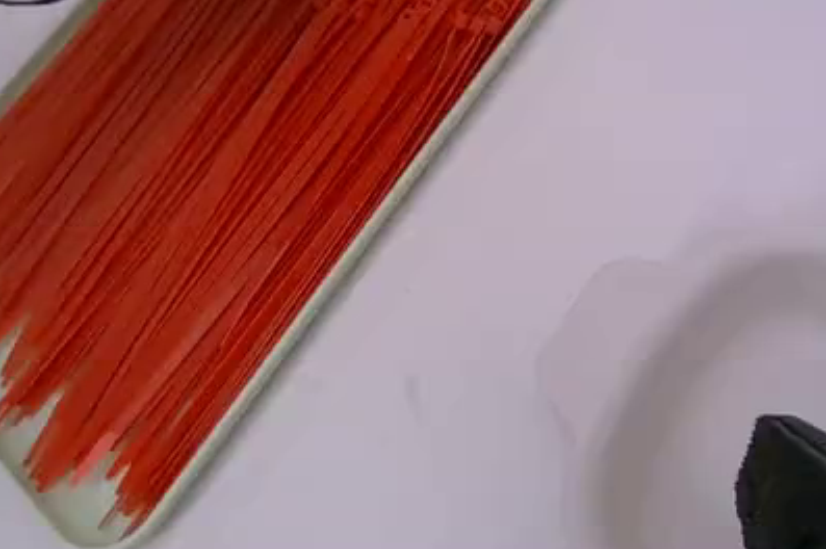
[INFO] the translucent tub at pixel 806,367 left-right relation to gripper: Right.
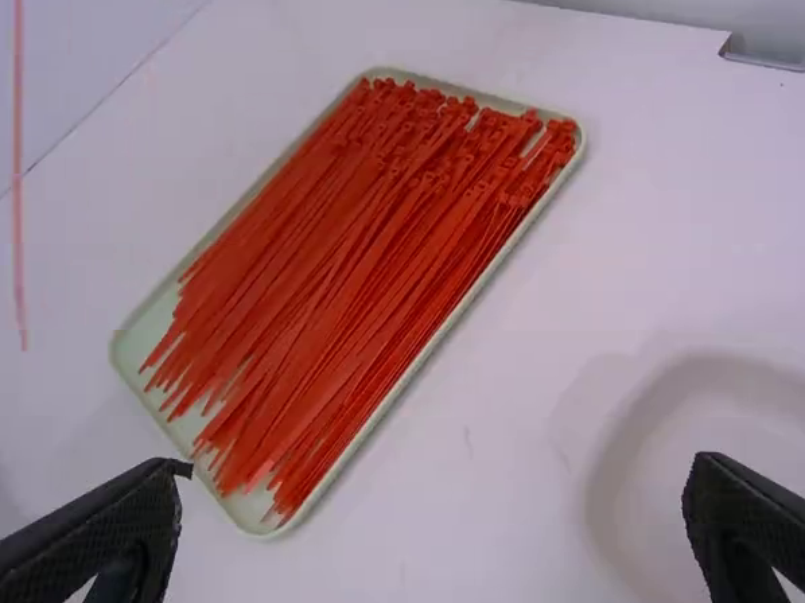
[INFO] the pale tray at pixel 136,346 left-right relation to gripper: Left.
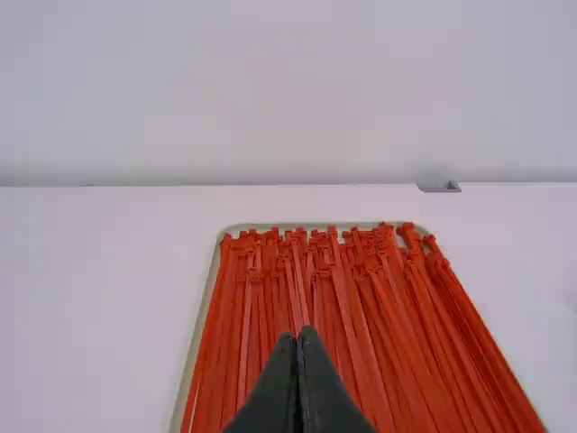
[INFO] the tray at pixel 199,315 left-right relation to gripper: Left.
